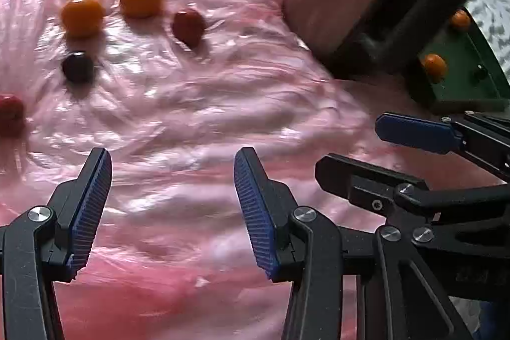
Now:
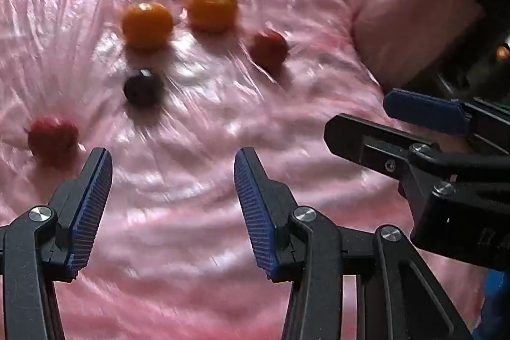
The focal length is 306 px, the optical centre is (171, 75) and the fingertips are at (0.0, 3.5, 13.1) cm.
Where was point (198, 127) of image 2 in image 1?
[123, 95]
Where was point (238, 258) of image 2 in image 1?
[158, 202]
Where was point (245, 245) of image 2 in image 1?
[165, 191]
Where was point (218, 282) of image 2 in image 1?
[142, 224]
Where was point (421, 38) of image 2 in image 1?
[346, 1]
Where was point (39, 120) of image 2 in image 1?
out of view
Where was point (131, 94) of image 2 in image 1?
[68, 73]
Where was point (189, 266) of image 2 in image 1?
[116, 211]
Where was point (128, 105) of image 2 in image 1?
[67, 83]
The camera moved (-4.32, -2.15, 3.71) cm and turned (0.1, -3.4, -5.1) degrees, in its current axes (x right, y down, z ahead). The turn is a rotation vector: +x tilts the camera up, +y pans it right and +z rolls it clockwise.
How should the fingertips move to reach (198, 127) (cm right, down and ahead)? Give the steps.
Match in image 1: (123, 95)
Lens distortion: small
Without the rotation = (123, 95) rotated by (-0.1, 3.4, 5.1) degrees = (140, 92)
Parallax in x = 140 - 198 = -58 px
Pixels from centre = 140 - 171 = -31 px
Depth = (focal length * move right - pixels from centre * move ahead) / parallax = (306 * (-4.32) - (-31) * 3.71) / (-58) = (-1321.92 - (-115.01)) / (-58) = -1206.91 / (-58) = 20.8 cm
Right of the camera = (x - centre x) * depth / focal length = (198 - 171) * 20.8 / 306 = 1.8 cm
Down from the camera = (y - centre y) * depth / focal length = (127 - 75) * 20.8 / 306 = 3.5 cm
From the fingertips = (right, down, depth) - fingertips = (1.8, 3.5, 20.8) - (0.0, 3.5, 13.1) = (1.8, 0.0, 7.7) cm
Between the fingers? no
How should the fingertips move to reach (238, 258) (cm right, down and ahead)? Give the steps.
Match in image 1: (158, 202)
Lens distortion: too large to triangulate
Depth by eye ≈ 14.9 cm
Right of the camera ≈ 3.8 cm
Down from the camera ≈ 10.4 cm
From the fingertips = (right, down, depth) - fingertips = (3.8, 10.4, 14.9) - (0.0, 3.5, 13.1) = (3.8, 6.9, 1.8) cm
Between the fingers? no
